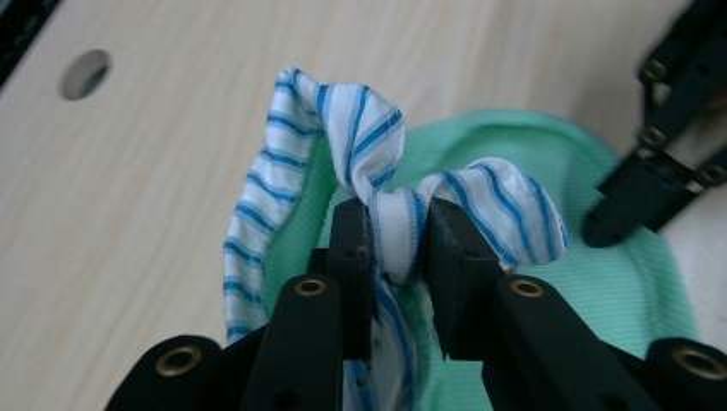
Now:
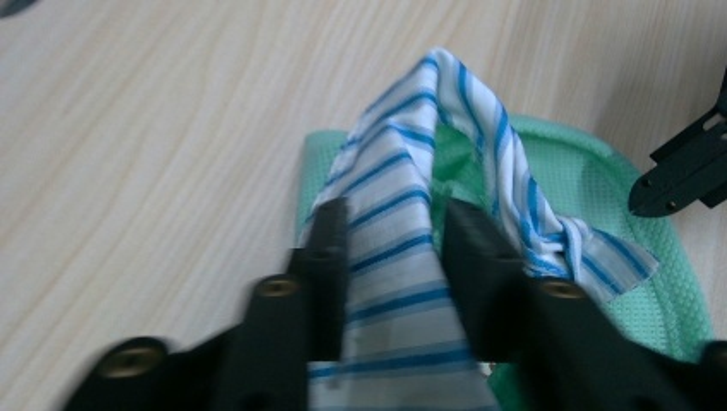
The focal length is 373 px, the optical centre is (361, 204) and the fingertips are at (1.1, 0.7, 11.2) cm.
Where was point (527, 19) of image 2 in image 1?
[499, 17]
